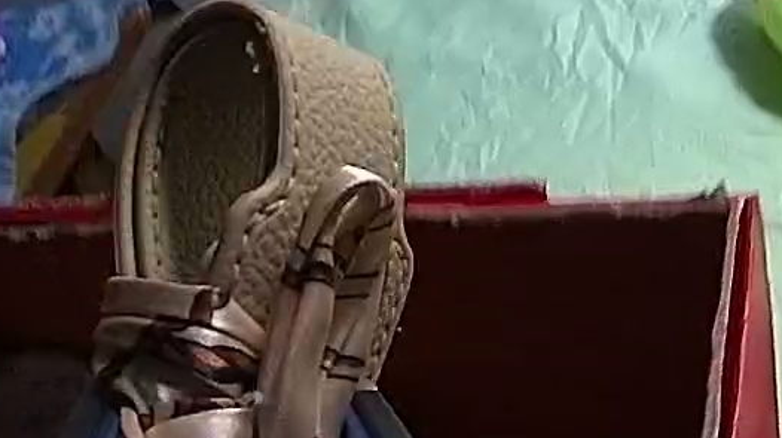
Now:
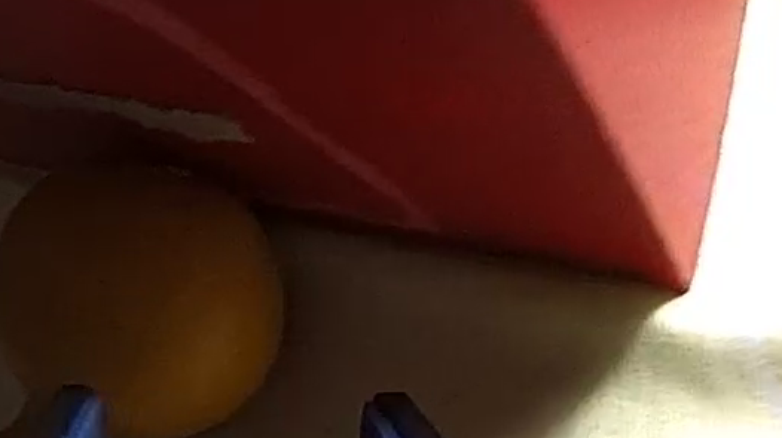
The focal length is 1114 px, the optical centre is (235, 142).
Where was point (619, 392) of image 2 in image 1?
out of view
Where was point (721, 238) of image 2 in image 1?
out of view
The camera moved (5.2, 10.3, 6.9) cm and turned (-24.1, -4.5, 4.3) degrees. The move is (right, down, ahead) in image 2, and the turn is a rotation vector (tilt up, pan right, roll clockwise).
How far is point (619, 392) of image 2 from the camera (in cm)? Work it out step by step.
Match in image 1: out of view, so can't triangulate
Depth by eye ≈ 18.5 cm
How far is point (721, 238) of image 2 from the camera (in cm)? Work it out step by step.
Match in image 1: out of view, so can't triangulate
Depth by eye ≈ 18.7 cm
